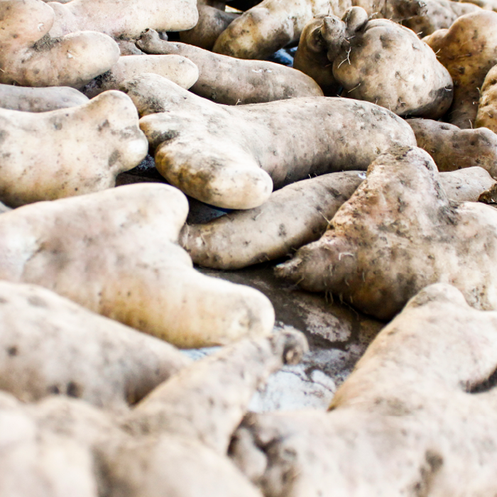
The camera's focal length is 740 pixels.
Prompt: How far is the tuber with knobby end near (255, 140) located from pixel (317, 329)?
Response: I'd say 14.7 cm.

Prompt: So how far away from us is the tuber with knobby end near (255, 140) in this picture?
Response: Looks like 50.5 cm.

Prompt: how far away is pixel (212, 265) from the camera in this shot
Response: Roughly 44.7 cm.

Prompt: What depth does the camera see pixel (317, 329) at?
Response: Depth: 42.8 cm.

Prompt: Which of the two, pixel (128, 138) or pixel (310, 155), is further from the camera?
Response: Pixel (310, 155) lies farther out.

